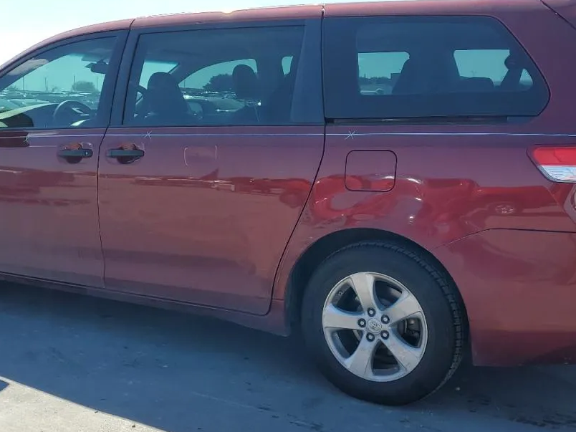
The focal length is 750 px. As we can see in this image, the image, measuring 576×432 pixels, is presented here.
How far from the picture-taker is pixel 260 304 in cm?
386

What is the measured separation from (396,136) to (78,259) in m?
2.06

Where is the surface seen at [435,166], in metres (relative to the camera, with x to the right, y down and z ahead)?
(0.65, -0.22, 3.37)

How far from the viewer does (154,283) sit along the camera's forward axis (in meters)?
4.17

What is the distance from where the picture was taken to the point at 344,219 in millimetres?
3561

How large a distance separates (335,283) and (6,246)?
89.7 inches

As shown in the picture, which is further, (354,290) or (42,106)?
(42,106)

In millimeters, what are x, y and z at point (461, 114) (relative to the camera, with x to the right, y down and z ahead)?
(787, -459, 3443)

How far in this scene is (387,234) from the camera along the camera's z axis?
11.7ft

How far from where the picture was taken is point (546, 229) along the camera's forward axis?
126 inches

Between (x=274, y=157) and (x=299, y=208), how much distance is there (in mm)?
291

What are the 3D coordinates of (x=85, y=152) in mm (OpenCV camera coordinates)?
(-1163, -362, 4275)

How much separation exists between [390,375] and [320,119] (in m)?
1.28

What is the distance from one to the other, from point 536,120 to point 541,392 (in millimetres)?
1457

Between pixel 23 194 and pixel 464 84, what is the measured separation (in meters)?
2.68

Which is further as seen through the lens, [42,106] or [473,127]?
[42,106]

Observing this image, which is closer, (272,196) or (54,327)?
(272,196)

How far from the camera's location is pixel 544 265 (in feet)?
10.6

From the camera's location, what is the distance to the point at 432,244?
3385 mm

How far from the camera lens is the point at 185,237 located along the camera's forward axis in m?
4.01

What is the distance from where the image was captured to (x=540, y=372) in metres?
4.14
